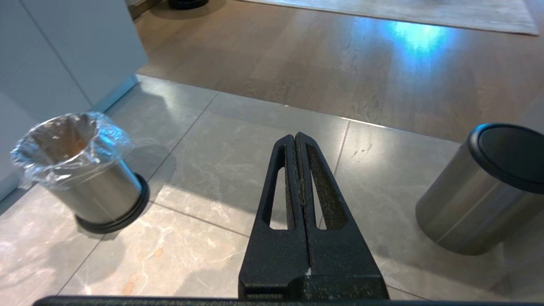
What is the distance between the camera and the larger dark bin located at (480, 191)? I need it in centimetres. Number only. 59.1
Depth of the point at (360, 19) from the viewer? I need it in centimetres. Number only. 158.0
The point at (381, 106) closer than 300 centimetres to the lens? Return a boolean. true
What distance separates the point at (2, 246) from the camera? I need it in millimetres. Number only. 793
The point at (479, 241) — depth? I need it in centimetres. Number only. 67.7
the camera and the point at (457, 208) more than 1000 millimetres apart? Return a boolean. false
